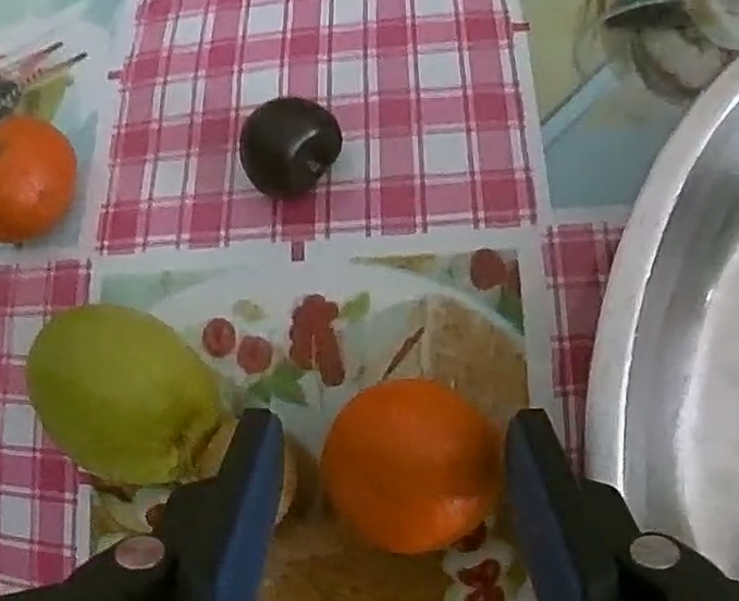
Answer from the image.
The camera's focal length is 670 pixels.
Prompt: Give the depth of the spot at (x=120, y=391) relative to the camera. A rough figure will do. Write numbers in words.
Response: Thirteen centimetres.

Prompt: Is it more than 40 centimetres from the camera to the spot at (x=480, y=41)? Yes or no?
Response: No.

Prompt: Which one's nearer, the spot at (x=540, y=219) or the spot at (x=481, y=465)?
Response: The spot at (x=481, y=465).

